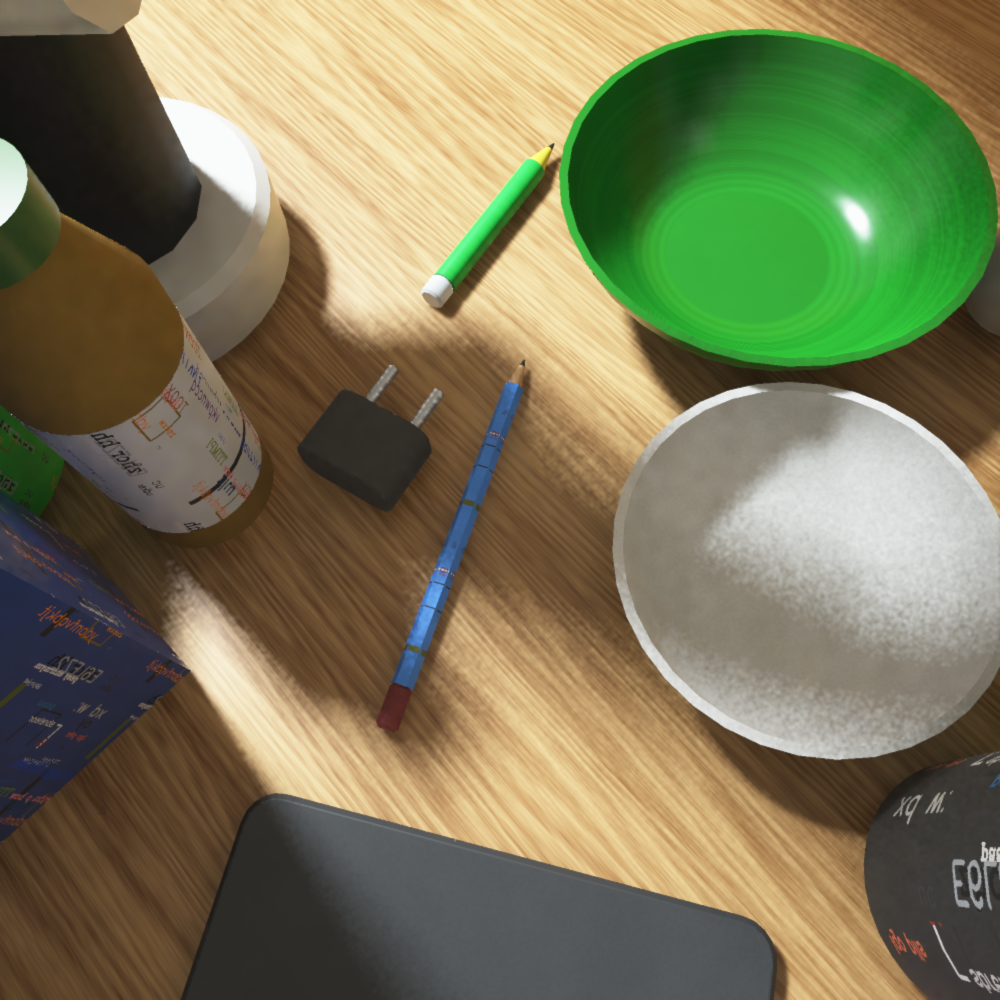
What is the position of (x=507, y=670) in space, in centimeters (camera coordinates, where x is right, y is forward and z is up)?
(0.2, 26.6, -5.4)

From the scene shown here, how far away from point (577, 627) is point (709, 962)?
0.100 meters

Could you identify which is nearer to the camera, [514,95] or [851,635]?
[851,635]

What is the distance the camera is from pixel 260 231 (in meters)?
0.295

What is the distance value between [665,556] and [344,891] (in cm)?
13.7

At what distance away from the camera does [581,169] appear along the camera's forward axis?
0.300 meters

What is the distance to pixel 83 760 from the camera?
0.253 metres

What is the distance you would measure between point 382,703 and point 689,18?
0.325 meters

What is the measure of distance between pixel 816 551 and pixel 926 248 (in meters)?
0.118

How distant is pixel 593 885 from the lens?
0.767 ft

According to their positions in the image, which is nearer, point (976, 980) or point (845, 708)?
point (976, 980)

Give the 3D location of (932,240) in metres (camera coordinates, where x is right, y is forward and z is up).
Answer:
(0.152, 0.296, 0.091)

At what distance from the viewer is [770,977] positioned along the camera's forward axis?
0.224 metres

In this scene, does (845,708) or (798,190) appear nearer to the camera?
(845,708)

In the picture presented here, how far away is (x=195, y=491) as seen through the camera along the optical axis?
0.820ft

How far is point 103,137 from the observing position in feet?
0.797

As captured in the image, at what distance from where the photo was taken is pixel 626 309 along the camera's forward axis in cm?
27.2
